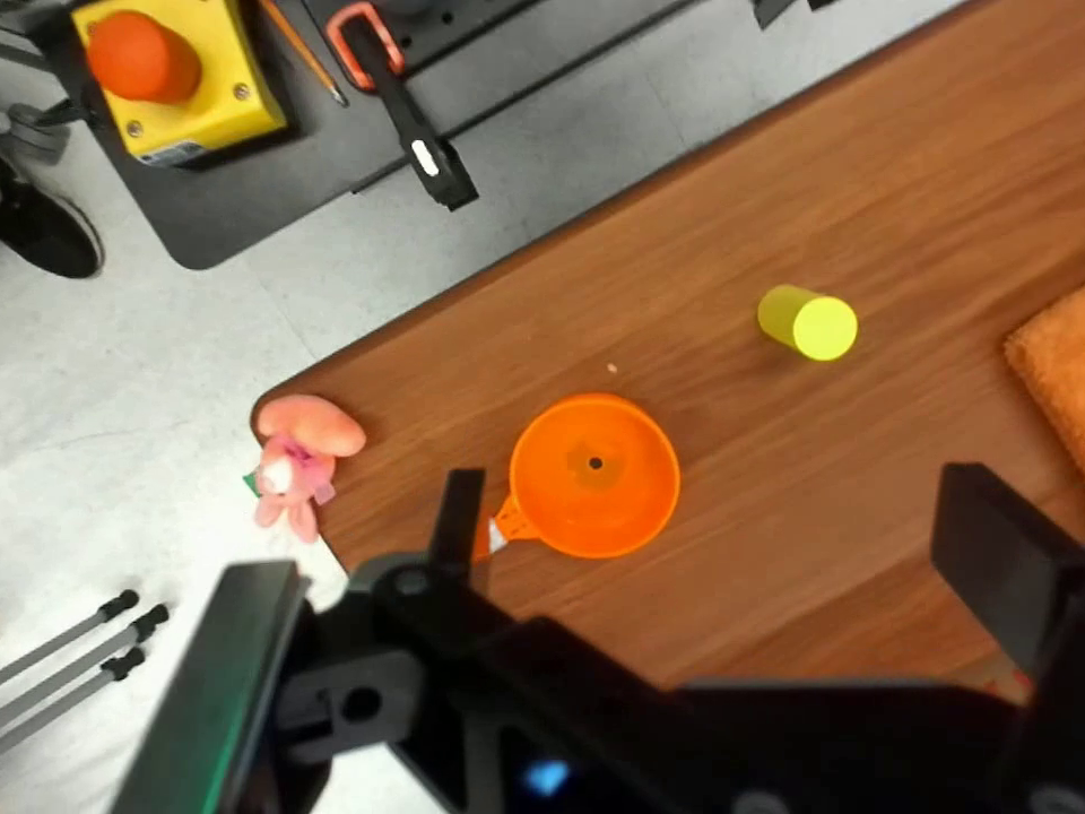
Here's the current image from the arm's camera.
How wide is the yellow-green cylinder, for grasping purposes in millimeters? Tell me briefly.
Around 28 millimeters, I'd say.
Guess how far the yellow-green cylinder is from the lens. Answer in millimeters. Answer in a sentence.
It's about 393 millimeters away.
